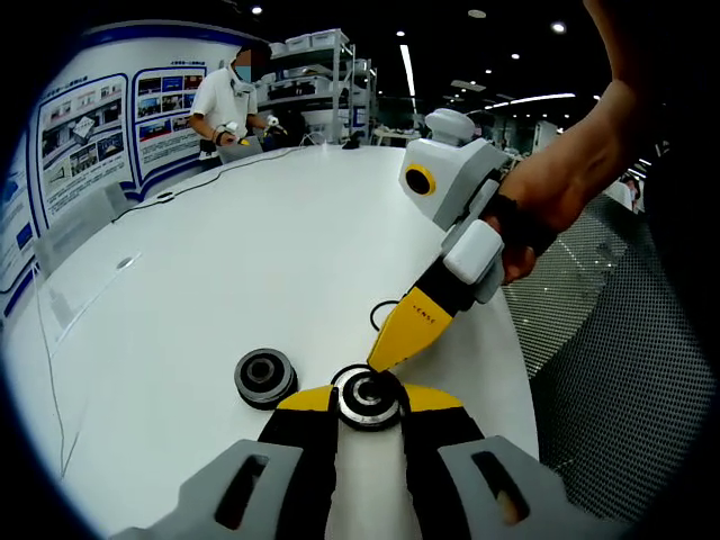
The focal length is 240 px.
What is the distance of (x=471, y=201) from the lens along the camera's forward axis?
0.499 ft

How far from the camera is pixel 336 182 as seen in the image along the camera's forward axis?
22.62 inches

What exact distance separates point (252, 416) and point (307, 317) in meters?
0.100

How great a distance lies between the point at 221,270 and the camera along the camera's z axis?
0.258 metres

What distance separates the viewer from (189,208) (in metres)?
0.464

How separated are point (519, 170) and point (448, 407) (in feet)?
0.534

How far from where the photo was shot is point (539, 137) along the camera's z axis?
4817 mm

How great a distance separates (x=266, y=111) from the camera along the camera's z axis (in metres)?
2.043

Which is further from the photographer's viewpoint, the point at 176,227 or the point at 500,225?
the point at 176,227

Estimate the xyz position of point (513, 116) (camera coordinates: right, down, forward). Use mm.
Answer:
(4292, -4636, 4767)

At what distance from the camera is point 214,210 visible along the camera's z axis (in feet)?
1.427

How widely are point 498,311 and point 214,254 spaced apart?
0.363 meters

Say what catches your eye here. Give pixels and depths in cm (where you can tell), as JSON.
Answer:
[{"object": "metal wheel", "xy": [368, 398], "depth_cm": 12.6}, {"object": "thin black rubber ring", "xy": [344, 369]}]

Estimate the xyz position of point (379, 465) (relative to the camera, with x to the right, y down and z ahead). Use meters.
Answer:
(0.008, 0.111, 0.107)

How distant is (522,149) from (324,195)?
24.593ft

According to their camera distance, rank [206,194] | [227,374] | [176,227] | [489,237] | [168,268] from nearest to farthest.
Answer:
[489,237]
[227,374]
[168,268]
[176,227]
[206,194]

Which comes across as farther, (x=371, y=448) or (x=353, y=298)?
(x=353, y=298)

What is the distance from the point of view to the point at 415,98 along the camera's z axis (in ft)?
16.117
